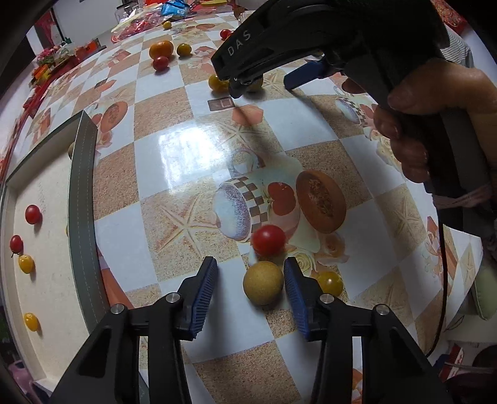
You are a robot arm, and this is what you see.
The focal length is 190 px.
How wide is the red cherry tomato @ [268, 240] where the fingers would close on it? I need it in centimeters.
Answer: 2.2
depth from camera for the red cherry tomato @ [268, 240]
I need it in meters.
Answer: 0.119
